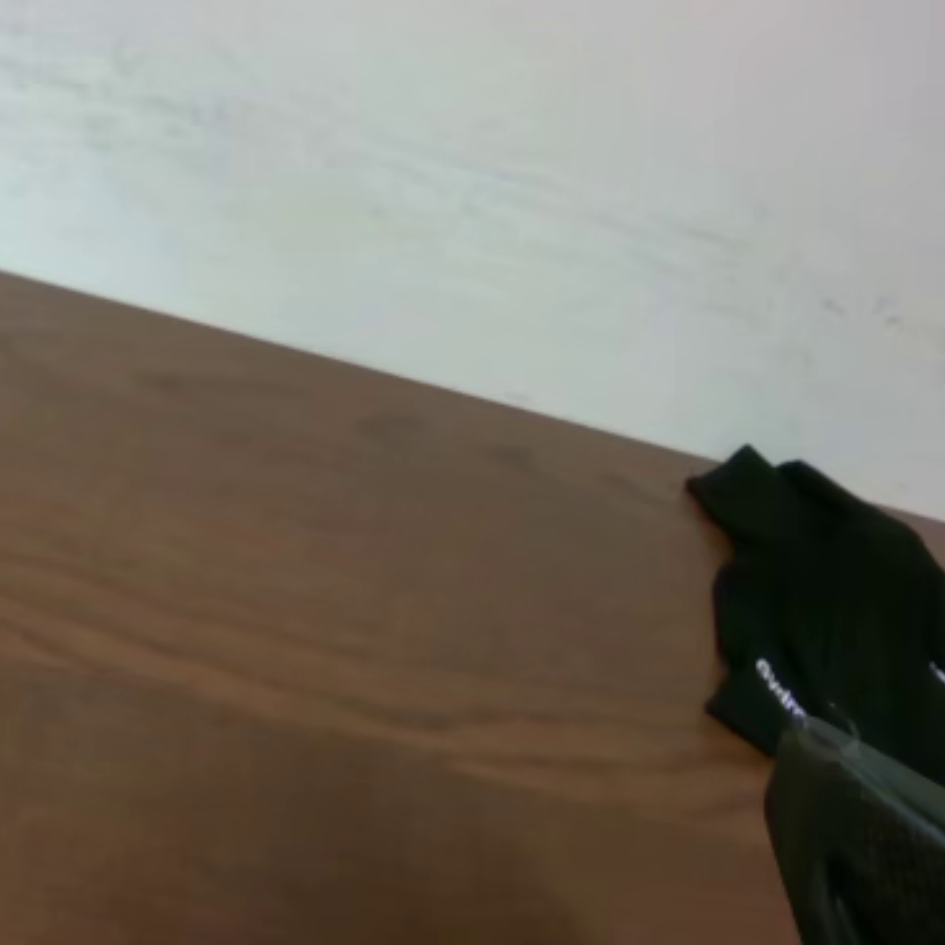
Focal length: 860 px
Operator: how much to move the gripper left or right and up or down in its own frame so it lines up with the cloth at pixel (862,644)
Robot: It's 25.8 centimeters right and 18.8 centimeters down.
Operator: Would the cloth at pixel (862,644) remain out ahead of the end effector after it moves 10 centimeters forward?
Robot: Yes
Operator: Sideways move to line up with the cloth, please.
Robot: Around 25.8 centimeters right.
